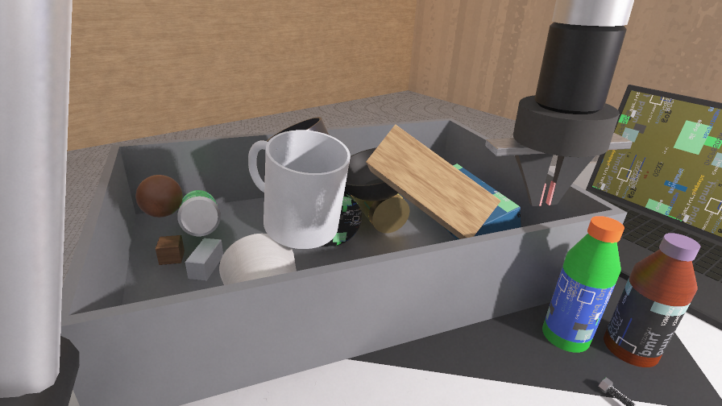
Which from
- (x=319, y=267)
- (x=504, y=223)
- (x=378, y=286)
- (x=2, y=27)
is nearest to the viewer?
(x=2, y=27)

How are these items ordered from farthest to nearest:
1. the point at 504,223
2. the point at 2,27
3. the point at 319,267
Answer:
the point at 504,223 → the point at 319,267 → the point at 2,27

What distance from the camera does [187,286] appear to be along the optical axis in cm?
53.5

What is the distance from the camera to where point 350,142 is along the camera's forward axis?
77.0cm

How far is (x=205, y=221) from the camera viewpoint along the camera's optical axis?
550 mm

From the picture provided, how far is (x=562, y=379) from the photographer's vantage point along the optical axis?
438mm

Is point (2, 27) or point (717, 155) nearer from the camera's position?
point (2, 27)

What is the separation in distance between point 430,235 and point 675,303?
1.071ft

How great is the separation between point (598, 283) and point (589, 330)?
6.6 cm

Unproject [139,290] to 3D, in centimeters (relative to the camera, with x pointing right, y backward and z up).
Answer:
(-27.6, -52.5, -10.9)

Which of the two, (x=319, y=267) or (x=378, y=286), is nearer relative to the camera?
(x=319, y=267)

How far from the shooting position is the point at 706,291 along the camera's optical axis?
0.562 metres

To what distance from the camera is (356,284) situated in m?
0.404

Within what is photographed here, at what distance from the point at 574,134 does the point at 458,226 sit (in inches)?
9.21

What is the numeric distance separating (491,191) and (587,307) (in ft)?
0.869

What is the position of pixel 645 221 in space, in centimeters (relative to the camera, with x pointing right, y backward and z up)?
(48.8, -72.2, -3.3)

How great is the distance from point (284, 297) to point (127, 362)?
0.449 feet

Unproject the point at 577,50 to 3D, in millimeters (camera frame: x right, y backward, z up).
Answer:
(136, -264, 96)

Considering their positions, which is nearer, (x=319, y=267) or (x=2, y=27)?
(x=2, y=27)

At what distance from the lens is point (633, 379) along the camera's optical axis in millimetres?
442

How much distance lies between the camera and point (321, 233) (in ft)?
1.566

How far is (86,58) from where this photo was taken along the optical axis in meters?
2.380

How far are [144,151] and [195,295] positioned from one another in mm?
388
